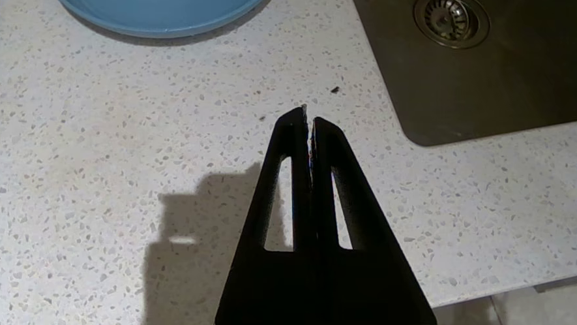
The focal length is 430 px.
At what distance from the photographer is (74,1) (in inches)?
12.04

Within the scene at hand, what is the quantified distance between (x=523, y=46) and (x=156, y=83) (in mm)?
564

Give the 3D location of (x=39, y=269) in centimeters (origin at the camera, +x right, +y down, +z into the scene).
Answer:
(-14.9, 6.4, 24.7)

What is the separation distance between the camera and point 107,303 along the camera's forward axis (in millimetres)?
244

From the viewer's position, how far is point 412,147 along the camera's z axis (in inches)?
11.91

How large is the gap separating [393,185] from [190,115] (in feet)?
0.482

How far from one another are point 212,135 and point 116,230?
0.087 m

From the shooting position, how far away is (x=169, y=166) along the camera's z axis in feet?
0.912

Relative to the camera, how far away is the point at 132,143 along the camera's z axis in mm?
281

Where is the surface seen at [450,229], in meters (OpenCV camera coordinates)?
(0.104, 0.043, 0.282)

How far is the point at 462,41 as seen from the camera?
62.7 centimetres

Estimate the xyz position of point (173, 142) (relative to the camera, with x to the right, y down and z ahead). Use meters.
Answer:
(-0.079, -0.014, 0.285)

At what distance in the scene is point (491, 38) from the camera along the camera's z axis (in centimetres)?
63.6

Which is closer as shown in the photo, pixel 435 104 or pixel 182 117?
pixel 182 117

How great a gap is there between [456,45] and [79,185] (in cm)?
55.3

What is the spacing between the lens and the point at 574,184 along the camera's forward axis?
11.98 inches

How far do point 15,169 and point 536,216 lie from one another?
13.65 inches

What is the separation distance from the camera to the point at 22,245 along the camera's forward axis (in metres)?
0.251

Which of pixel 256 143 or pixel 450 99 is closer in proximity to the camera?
pixel 256 143

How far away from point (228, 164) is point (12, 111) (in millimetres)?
158

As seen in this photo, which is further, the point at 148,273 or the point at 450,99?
the point at 450,99
